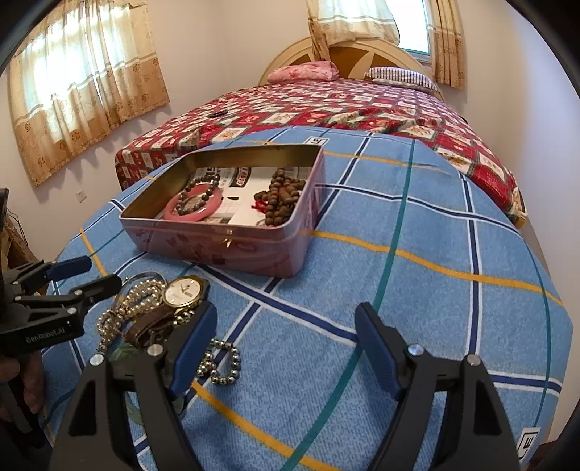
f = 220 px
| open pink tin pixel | 232,246 |
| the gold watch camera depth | 15.7 cm. |
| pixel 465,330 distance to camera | 10.3 cm. |
